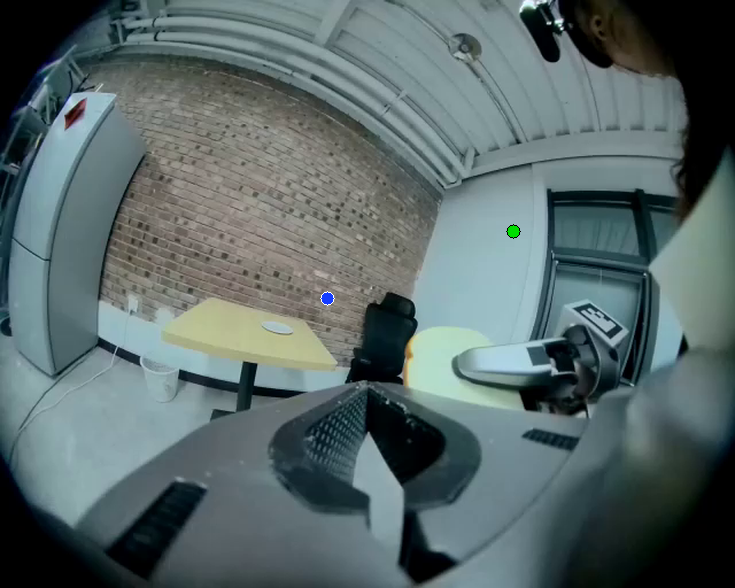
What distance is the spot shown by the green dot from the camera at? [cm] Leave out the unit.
128
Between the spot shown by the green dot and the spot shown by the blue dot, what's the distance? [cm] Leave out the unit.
181
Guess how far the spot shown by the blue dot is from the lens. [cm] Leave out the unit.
145
